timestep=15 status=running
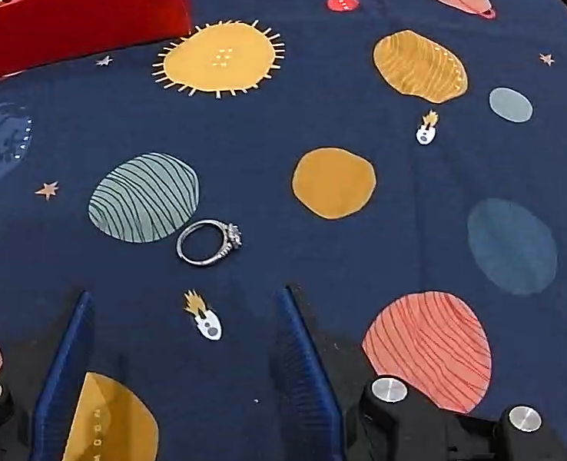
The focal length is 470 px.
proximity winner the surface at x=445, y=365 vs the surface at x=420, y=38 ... The surface at x=445, y=365.
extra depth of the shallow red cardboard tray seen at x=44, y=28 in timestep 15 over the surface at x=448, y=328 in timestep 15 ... 7.4 cm.
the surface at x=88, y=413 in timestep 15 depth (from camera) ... 14.6 cm.
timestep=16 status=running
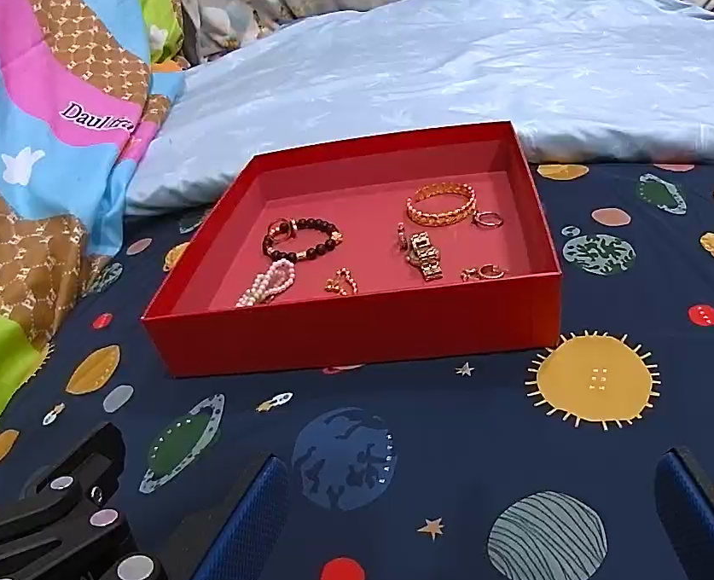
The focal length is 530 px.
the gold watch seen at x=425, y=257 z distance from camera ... 35.4 cm.
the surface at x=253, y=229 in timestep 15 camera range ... 18.5 cm.
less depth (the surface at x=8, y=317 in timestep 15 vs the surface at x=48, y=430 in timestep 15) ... The surface at x=48, y=430 in timestep 15.
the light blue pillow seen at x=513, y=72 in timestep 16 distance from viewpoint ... 61.3 cm.
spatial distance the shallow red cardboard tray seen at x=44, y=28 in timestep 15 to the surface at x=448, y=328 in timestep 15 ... 25.7 cm.
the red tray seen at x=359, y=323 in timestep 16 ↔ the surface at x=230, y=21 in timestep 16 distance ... 115.6 cm.
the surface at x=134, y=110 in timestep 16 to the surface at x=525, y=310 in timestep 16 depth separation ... 39.0 cm.
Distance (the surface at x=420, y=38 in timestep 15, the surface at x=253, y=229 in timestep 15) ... 15.3 cm.
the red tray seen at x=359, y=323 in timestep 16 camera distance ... 27.9 cm.
